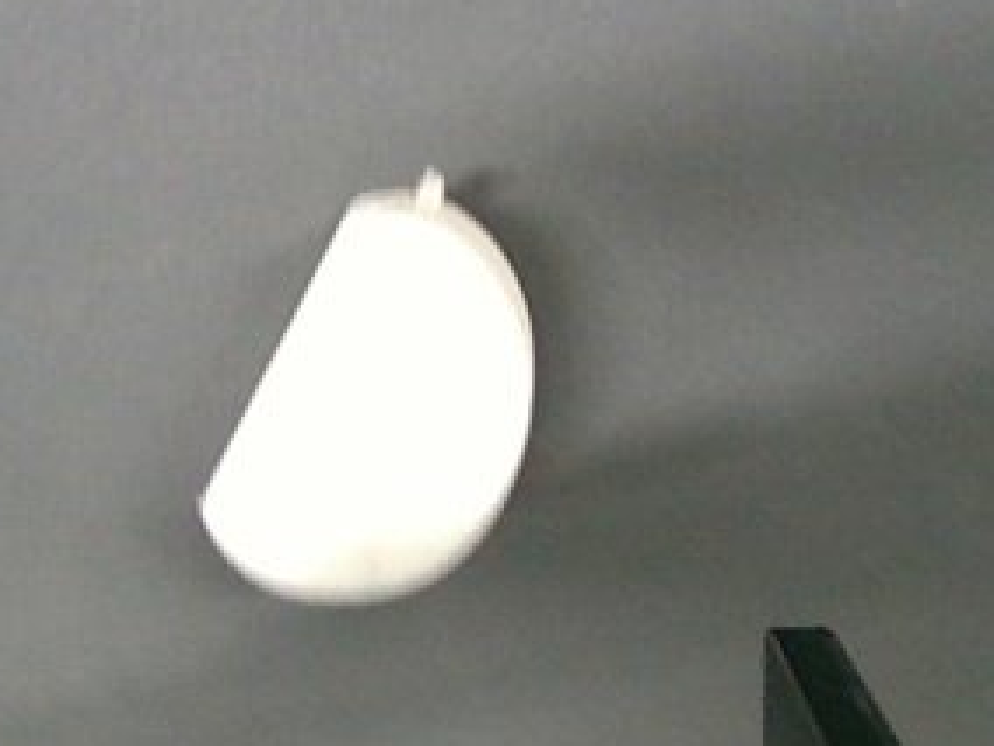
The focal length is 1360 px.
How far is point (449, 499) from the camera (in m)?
0.221
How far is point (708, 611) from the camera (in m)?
0.250
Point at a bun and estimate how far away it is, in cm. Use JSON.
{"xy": [376, 397], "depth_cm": 22.2}
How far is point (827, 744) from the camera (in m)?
0.123
